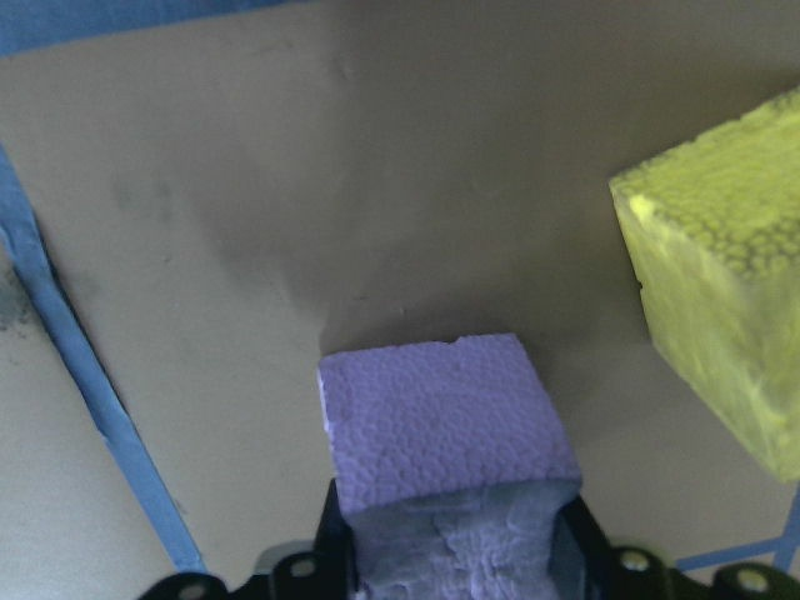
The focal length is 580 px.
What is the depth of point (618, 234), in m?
0.161
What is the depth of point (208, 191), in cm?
14.1
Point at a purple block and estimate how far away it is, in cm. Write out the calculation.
Location: (434, 418)
Endpoints: (329, 436), (549, 402)
Span in the image = sqrt((549 - 329)**2 + (436 - 402)**2) = 223 px
Real span ~ 5.6 cm
Distance = focal length * real span / span in the image = 580 * 5.6 / 223 = 14.6 cm
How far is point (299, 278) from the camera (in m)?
0.156
